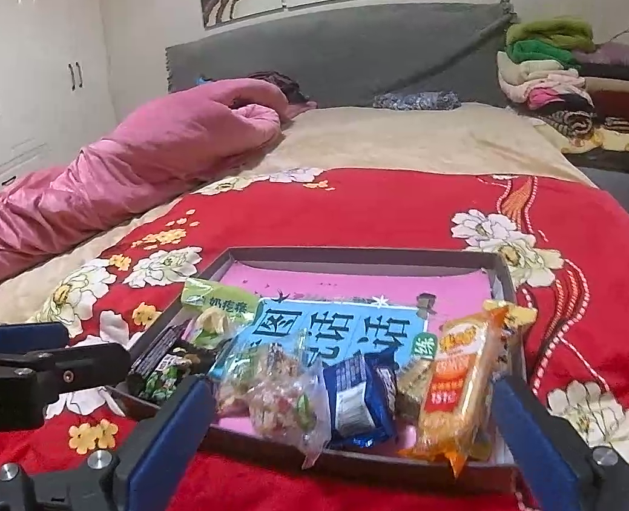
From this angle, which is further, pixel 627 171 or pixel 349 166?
pixel 627 171

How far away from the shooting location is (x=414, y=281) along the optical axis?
0.356 meters

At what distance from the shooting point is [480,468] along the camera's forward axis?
15.3 cm

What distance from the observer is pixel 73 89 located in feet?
7.022

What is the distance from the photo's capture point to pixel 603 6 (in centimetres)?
127.1

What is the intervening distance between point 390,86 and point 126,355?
2053 millimetres

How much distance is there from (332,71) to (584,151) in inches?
55.58

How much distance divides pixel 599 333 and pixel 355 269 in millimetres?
248

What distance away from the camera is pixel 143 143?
0.761m

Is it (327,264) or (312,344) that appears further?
(327,264)

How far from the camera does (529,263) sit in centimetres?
35.1

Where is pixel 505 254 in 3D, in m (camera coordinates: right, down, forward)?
(0.207, -0.003, 0.368)

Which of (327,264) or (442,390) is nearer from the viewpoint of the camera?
(442,390)

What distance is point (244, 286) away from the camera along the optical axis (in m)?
0.402

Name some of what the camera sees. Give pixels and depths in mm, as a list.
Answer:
- orange packet (458,385): 174 mm
- blue packet (359,395): 203 mm
- rolled pink quilt (117,180): 747 mm

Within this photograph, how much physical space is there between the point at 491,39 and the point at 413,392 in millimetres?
2098

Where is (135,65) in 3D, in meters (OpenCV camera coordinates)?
(-1.410, -1.465, 2.364)

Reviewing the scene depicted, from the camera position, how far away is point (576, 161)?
123.3 cm
